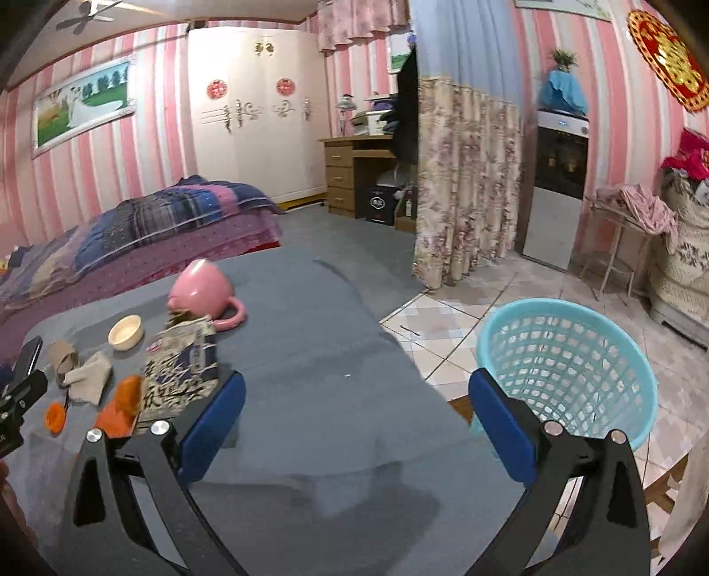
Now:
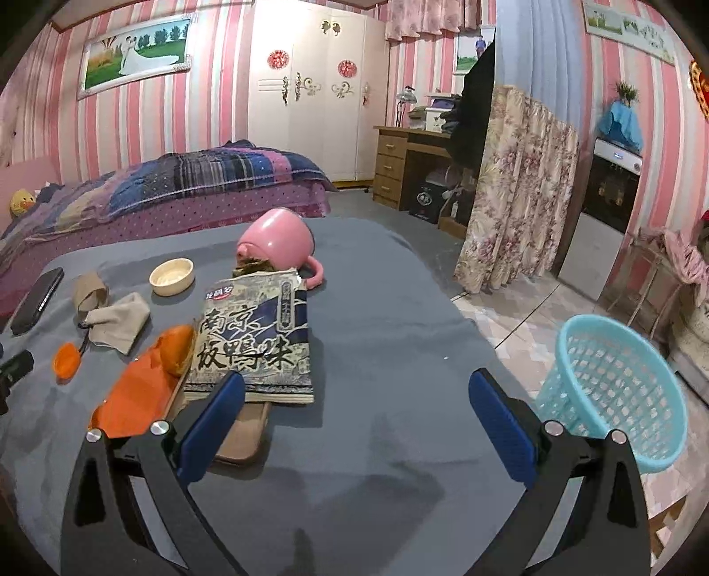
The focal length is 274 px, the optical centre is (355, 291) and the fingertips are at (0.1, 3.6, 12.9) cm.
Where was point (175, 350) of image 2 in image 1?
[128, 397]
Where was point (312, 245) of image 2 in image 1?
[230, 288]
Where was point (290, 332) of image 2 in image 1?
[201, 372]
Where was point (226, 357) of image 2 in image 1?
[160, 398]
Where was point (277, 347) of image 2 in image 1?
[194, 385]
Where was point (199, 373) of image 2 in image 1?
[145, 413]
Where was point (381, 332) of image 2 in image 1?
[292, 358]
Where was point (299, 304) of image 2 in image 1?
[208, 347]
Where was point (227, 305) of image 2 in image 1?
[159, 355]
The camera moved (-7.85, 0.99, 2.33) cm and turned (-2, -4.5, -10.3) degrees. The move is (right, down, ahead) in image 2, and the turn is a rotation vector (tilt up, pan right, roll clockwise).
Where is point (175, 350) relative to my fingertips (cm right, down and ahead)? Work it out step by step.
In image 1: (128, 397)
Lens distortion: too large to triangulate
Depth by eye ~ 17.4 cm
Right of the camera ~ -13.9 cm
Down from the camera ~ 4.6 cm
Offset = (right, down, depth) - fingertips = (-13.9, 4.6, 17.4) - (0.1, 3.6, 12.9) = (-14.0, 1.0, 4.5) cm
Between the fingers? no
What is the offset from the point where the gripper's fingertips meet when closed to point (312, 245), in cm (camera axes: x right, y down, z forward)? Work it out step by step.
In image 1: (230, 288)
Lens distortion: too large to triangulate
Depth by eye ~ 31.2 cm
Right of the camera = (x - centre x) * depth / focal length = (312 - 355) * 31.2 / 274 = -4.9 cm
Down from the camera = (y - centre y) * depth / focal length = (245 - 291) * 31.2 / 274 = -5.2 cm
Offset = (right, down, depth) - fingertips = (-4.9, -5.2, 31.2) - (0.1, 3.6, 12.9) = (-5.0, -8.8, 18.3) cm
Between the fingers? no
